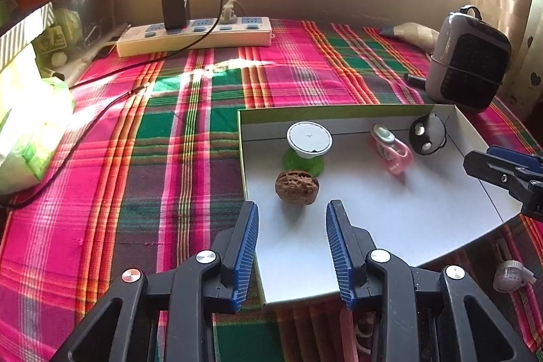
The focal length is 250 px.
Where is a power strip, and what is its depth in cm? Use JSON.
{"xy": [248, 31], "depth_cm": 35.3}
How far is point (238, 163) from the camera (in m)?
0.21
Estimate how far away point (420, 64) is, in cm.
41.4
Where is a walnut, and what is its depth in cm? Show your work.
Position in the image: (294, 185)
Edge pixels: (275, 183), (318, 190)
Apparent size = √((318 − 275)² + (190 − 183)²) = 44 px
Physical size ≈ 3.0 cm
Depth = focal length × physical size / apparent size = 250 × 3.0 / 44 = 17.0 cm
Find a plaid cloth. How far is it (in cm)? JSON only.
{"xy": [147, 189], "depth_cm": 17.9}
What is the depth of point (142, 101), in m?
0.25
